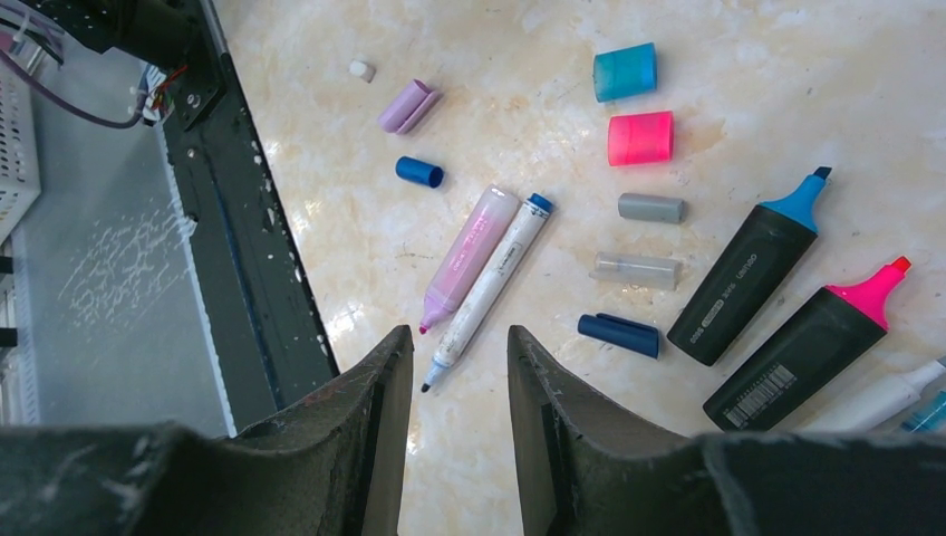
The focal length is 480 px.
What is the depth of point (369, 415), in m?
0.083
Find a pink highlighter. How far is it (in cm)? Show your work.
Location: (498, 207)
Opposite edges: (421, 333), (506, 192)
Apparent span = sqrt((506 - 421)^2 + (333 - 192)^2) = 165 px
Actual span: about 10.2 cm
Depth = focal length * actual span / apparent span = 480 * 10.2 / 165 = 29.7 cm
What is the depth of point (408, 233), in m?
0.333
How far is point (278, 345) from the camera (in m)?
0.385
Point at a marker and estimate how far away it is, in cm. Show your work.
Location: (537, 207)
Opposite edges: (422, 391), (543, 198)
Apparent span = sqrt((543 - 422)^2 + (391 - 198)^2) = 228 px
Actual span: about 13.8 cm
Depth = focal length * actual span / apparent span = 480 * 13.8 / 228 = 29.1 cm
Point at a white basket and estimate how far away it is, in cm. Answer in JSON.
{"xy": [11, 211], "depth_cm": 67.7}
